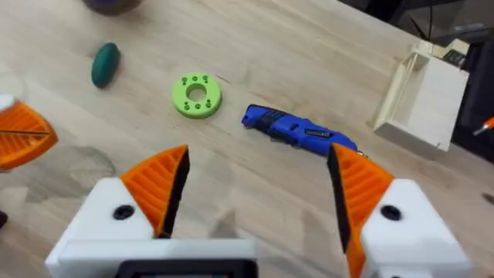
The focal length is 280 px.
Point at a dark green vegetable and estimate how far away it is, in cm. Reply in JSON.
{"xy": [104, 63], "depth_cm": 51.1}
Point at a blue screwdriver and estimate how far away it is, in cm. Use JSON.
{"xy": [300, 132], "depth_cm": 47.9}
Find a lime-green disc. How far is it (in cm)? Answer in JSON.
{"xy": [197, 95], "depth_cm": 53.0}
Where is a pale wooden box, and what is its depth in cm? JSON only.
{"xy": [424, 97], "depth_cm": 51.4}
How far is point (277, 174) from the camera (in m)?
0.492
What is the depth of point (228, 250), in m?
0.100
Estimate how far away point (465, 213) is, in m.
0.494
